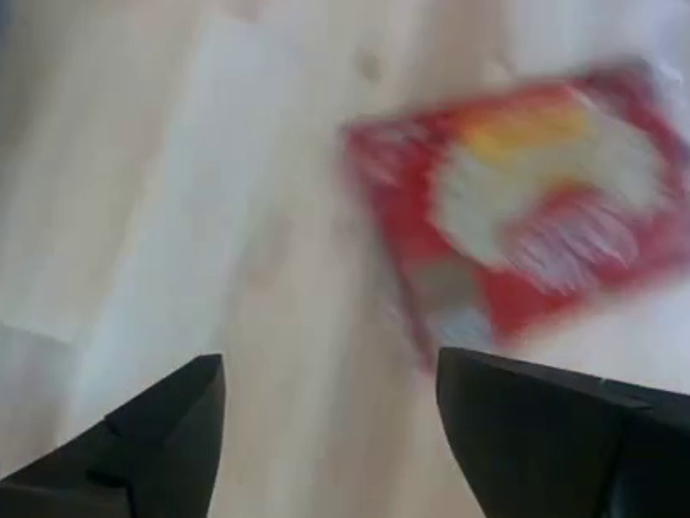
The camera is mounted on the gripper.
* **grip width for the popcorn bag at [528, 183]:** 104 millimetres.
